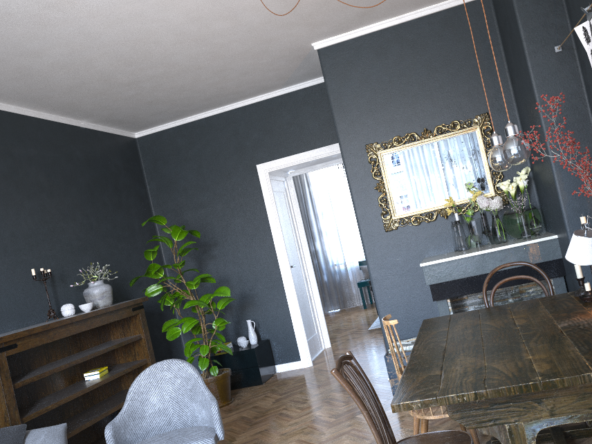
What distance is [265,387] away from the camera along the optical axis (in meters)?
6.11

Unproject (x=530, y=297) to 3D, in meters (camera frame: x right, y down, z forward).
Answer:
(1.91, 0.61, 4.93)

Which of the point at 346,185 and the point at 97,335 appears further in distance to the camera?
the point at 346,185

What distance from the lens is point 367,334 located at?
25.8ft

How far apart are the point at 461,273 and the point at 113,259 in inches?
136

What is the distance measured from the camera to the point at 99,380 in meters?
4.97

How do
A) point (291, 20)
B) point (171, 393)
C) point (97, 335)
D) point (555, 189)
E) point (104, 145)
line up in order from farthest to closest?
point (104, 145) > point (97, 335) > point (291, 20) > point (555, 189) > point (171, 393)

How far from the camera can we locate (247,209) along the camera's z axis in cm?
682

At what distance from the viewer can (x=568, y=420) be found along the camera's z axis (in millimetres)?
2037

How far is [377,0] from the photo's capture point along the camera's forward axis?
4.71 metres

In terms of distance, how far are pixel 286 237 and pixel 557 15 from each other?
401cm

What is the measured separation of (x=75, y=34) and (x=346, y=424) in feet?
10.6

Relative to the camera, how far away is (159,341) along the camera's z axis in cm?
660

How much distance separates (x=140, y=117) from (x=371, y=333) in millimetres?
3872

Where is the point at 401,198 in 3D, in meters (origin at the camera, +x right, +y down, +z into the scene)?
(0.90, -0.20, 5.21)

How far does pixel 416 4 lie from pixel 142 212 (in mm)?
3697

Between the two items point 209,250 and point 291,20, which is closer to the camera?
point 291,20

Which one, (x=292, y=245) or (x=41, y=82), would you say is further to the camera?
(x=292, y=245)

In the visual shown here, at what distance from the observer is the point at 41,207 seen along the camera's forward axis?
5.30m

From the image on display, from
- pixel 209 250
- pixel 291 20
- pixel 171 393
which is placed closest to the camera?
pixel 171 393

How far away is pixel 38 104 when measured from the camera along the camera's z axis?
5370 millimetres

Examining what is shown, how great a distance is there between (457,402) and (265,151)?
5.05 meters

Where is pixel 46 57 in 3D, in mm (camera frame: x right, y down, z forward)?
(-1755, -1156, 4395)
